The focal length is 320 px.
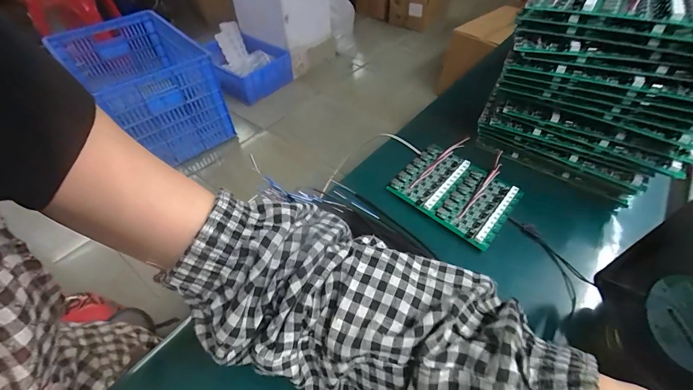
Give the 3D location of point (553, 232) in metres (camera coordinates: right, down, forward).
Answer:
(0.239, 0.043, 0.375)

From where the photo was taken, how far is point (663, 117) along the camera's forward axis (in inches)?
11.65

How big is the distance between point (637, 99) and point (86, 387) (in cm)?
55.3

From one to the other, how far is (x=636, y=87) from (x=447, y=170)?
0.611 ft

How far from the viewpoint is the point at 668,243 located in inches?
8.78

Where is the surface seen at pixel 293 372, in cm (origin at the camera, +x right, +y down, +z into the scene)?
(-3.4, 11.3, 20.5)

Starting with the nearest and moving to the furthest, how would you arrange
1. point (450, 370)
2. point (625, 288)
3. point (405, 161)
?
1. point (450, 370)
2. point (625, 288)
3. point (405, 161)

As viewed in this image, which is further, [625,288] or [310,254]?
[625,288]

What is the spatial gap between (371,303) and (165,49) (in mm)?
1862

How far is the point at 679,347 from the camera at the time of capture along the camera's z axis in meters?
0.21

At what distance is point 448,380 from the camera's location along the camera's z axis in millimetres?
168

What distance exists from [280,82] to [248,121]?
0.29 metres

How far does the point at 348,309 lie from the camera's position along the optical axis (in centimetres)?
19.8

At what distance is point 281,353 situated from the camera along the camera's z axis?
0.20 metres

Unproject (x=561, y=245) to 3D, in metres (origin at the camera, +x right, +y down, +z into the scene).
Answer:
(0.244, 0.058, 0.368)

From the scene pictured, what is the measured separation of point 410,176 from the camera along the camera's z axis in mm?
394

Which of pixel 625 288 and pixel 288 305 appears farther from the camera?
pixel 625 288

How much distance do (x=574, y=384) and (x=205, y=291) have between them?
0.20 meters

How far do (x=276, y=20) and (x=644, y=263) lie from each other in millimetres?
1797

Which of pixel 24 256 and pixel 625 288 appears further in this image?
pixel 625 288

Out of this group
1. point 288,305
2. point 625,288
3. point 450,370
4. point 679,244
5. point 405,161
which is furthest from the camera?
point 405,161

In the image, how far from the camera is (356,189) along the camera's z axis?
386 mm

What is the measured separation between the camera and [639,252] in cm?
24.3
